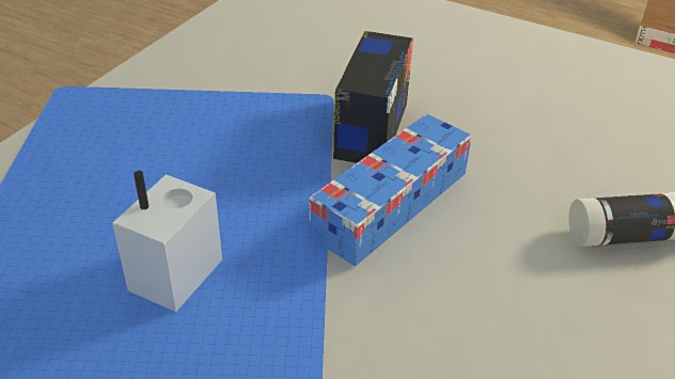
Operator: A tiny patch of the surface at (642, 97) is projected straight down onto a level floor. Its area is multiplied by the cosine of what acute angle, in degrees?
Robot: 0
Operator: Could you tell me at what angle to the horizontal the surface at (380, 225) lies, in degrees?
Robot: 90
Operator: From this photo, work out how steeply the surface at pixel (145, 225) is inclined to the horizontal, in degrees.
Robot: 0
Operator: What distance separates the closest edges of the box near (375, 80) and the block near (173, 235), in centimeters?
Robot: 17.6
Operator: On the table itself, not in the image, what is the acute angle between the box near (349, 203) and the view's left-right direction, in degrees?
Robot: 49
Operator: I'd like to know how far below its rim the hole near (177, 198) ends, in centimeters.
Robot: 0.7
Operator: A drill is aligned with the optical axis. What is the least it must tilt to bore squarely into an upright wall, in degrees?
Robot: 40
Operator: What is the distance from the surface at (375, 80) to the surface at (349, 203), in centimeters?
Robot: 14.8
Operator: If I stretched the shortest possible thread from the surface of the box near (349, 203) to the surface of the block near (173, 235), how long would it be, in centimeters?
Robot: 8.0
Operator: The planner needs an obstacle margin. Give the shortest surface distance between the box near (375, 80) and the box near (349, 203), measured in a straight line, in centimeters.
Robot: 1.3
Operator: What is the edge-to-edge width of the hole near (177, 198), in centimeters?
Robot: 2.4
